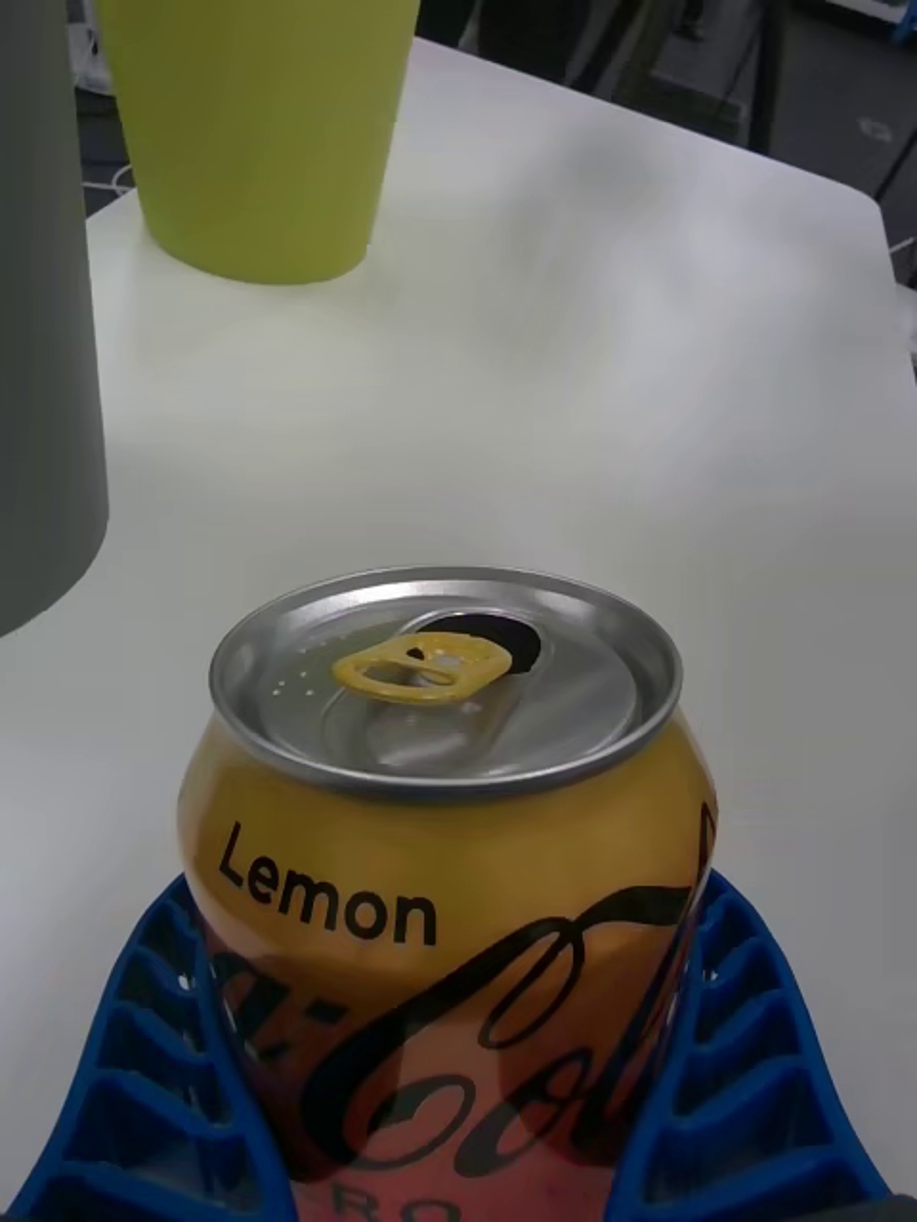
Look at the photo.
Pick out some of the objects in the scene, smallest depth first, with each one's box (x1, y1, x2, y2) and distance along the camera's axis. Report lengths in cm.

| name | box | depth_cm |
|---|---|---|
| gray cup | [0, 0, 107, 634] | 28.1 |
| lime green cup | [97, 0, 418, 284] | 42.4 |

